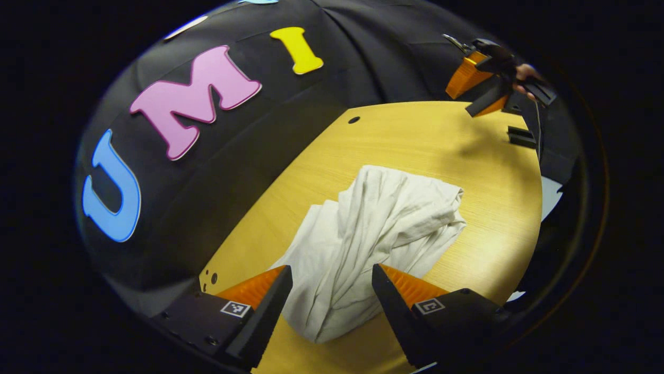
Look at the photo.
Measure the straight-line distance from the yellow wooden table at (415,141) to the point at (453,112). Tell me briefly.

222 mm or so.

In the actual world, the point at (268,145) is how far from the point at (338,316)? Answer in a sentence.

My estimate is 609 mm.

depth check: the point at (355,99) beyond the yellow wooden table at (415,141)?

yep

